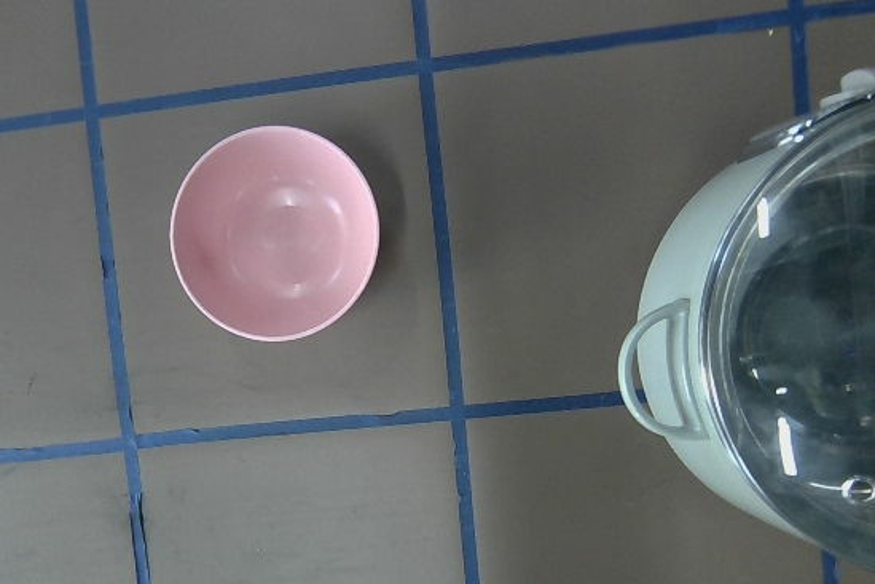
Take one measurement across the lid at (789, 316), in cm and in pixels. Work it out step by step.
Physical span: about 18.5 cm
Opposite edges: (789, 146), (789, 522)
Span in the image = 522 - 146 = 376 px
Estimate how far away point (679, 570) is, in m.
0.503
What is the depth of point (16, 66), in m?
0.530
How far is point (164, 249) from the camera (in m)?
0.526
